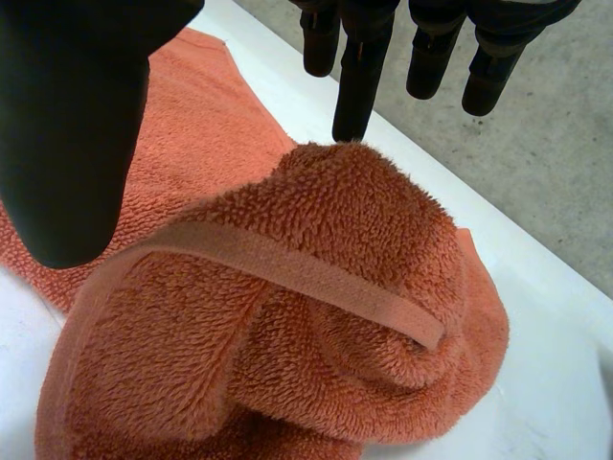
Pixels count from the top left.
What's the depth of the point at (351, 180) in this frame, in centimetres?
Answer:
Close to 10.1 centimetres.
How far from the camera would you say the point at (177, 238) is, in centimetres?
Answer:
The camera is 9.2 centimetres from the point at (177, 238).
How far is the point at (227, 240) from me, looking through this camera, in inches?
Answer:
Its depth is about 3.6 inches.
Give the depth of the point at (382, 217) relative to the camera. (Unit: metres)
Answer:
Looks like 0.106 metres.
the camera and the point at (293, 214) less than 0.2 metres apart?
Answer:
Yes.
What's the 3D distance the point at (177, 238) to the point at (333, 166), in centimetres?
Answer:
The distance is about 4.4 centimetres.
